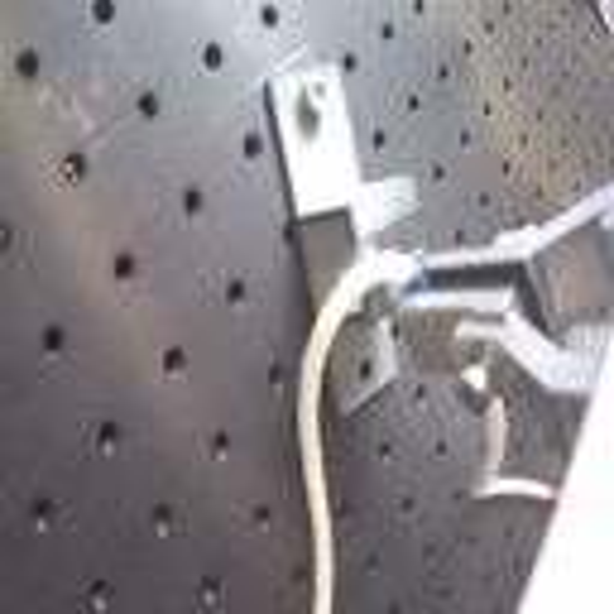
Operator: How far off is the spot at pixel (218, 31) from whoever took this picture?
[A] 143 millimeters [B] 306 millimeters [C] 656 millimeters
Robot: [A]
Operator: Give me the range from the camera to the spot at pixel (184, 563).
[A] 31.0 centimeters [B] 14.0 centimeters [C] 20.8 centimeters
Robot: [B]
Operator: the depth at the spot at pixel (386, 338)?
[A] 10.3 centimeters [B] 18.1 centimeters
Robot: [B]
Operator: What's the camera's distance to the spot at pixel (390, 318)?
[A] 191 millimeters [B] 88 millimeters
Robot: [A]
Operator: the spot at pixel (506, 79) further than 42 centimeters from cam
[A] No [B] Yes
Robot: [A]
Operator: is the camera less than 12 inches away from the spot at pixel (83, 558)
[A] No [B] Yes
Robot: [B]
